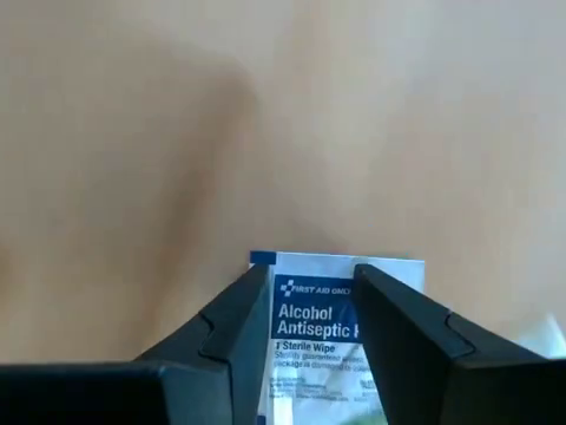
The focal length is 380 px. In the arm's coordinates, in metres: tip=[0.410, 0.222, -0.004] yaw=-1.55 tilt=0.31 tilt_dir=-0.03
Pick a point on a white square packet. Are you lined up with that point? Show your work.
White square packet: at (315, 325)
Spot straight below the gripper: (318, 278)
Gap right in the image ≈ -0.001 m
Gap up in the image ≈ -0.012 m
Image right, in the arm's axes = (cos(yaw), sin(yaw)) = (cos(-1.55), sin(-1.55)) = (0.021, -1.000)
Image up, in the arm's axes = (-sin(yaw), cos(yaw)) = (1.000, 0.021)
Move = gap right × image right + gap up × image up = -0.001 × (0.021, -1.000) + (-0.012) × (1.000, 0.021) = (-0.012, 0.001) m
New position = tip + move = (0.410, 0.222) + (-0.012, 0.001) = (0.398, 0.223) m
Length of the move = √((-0.012)² + 0.001²) = 0.012 m
Lined up (within 0.02 m)? 0.012 < 0.02, so yes
